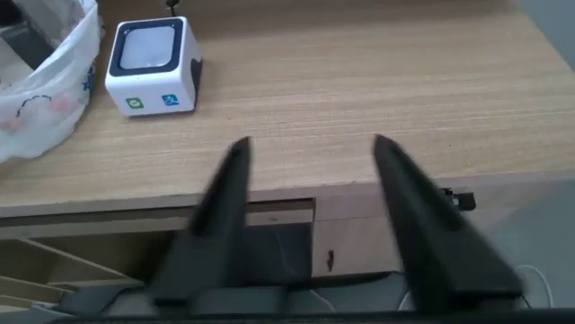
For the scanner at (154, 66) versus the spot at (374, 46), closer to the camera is the scanner at (154, 66).
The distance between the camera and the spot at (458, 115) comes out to 34.5 cm.
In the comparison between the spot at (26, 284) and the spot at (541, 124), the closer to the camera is the spot at (541, 124).
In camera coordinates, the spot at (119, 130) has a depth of 34.0 cm.
